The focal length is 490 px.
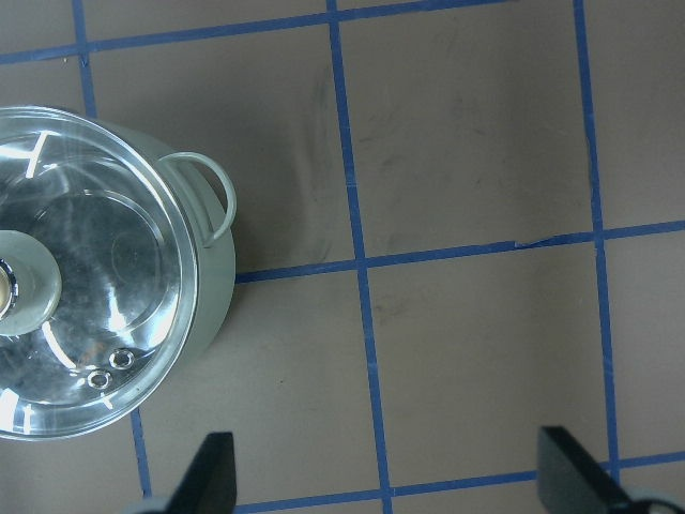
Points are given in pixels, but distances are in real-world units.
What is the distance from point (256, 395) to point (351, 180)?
0.237m

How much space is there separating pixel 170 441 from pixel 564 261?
0.438 meters

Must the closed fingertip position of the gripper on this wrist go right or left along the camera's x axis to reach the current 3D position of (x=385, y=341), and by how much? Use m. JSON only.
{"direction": "right", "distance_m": 0.026}

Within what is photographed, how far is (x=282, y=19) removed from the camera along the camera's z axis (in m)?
0.471

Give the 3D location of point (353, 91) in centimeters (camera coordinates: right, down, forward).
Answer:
(0.4, -15.7, 47.8)

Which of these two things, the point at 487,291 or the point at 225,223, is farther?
the point at 487,291

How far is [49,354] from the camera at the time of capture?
1.305 feet

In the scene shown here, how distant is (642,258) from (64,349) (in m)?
0.536

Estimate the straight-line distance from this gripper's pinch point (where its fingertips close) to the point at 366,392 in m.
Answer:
0.351

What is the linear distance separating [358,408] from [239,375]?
0.410 feet

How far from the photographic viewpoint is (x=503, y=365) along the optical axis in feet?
1.642

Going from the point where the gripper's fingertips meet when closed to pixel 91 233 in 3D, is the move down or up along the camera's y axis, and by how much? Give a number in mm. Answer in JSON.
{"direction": "up", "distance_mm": 76}

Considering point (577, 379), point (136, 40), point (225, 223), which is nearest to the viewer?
point (225, 223)

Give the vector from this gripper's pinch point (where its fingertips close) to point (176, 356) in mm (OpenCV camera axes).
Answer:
(-139, 16, 206)

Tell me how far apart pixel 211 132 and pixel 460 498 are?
44.8cm

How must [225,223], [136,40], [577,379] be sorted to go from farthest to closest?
[577,379] → [136,40] → [225,223]

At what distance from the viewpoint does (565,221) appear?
490 mm

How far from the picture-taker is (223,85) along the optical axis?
476mm

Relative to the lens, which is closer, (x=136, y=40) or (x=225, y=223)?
(x=225, y=223)

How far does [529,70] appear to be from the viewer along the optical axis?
0.478 metres

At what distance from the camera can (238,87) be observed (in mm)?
476

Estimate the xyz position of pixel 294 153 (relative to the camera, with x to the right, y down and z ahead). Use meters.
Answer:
(-0.053, -0.098, 0.483)

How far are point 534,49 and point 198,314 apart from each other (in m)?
0.394

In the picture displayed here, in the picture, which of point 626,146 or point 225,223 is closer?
point 225,223

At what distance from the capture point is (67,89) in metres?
0.475

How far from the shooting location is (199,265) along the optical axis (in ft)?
1.210

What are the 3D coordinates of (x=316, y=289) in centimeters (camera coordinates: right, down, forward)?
(-3.3, 3.6, 49.3)
